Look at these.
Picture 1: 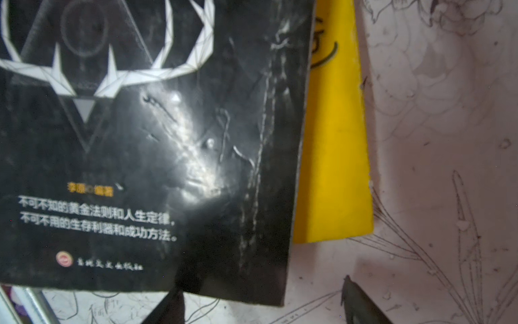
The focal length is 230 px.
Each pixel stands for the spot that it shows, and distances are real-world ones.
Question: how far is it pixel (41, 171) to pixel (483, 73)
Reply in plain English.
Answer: The distance of pixel (41, 171) from pixel (483, 73) is about 174 mm.

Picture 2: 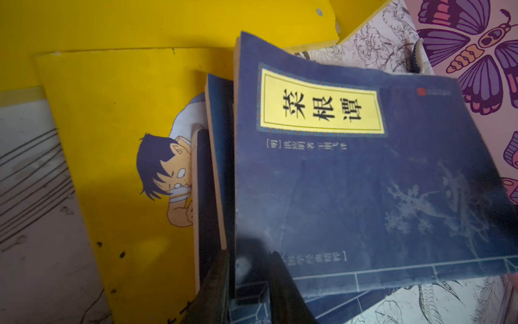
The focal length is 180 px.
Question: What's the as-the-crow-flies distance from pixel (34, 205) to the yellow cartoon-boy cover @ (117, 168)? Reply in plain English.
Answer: Straight-line distance, pixel (34, 205) to the yellow cartoon-boy cover @ (117, 168): 47 mm.

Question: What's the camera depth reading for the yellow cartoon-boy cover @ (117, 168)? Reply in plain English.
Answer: The yellow cartoon-boy cover @ (117, 168) lies at roughly 100 mm from the camera.

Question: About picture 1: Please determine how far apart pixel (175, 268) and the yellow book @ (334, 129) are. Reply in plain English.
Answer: Measured point to point, pixel (175, 268) and the yellow book @ (334, 129) are 76 mm apart.

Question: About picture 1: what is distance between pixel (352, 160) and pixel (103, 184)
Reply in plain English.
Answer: The Euclidean distance from pixel (352, 160) to pixel (103, 184) measures 90 mm.

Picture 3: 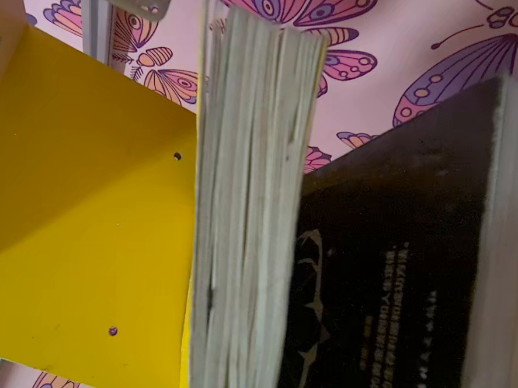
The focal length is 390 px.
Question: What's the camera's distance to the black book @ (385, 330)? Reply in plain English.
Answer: The photo places the black book @ (385, 330) at a depth of 127 mm.

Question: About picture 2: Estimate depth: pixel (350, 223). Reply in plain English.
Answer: The camera depth at pixel (350, 223) is 107 mm.

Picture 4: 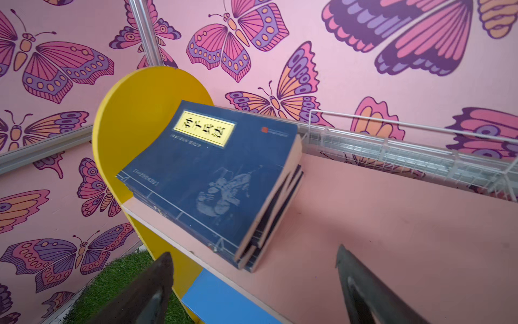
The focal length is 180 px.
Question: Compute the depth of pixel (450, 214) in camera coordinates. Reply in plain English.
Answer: In this image, the depth of pixel (450, 214) is roughly 185 mm.

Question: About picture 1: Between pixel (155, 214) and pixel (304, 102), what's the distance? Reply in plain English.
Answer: The estimated distance from pixel (304, 102) to pixel (155, 214) is 63 mm.

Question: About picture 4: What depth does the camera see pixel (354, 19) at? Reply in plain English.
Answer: Pixel (354, 19) lies at roughly 287 mm from the camera.

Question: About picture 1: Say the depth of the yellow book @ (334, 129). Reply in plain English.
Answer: The depth of the yellow book @ (334, 129) is 84 mm.

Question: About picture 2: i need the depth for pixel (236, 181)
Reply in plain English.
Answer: The z-distance from the camera to pixel (236, 181) is 94 mm.

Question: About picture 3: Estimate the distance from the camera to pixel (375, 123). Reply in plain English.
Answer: The depth of pixel (375, 123) is 502 mm.

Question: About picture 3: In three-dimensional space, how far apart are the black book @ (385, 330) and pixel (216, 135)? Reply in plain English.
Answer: From the black book @ (385, 330) to pixel (216, 135) it is 87 mm.

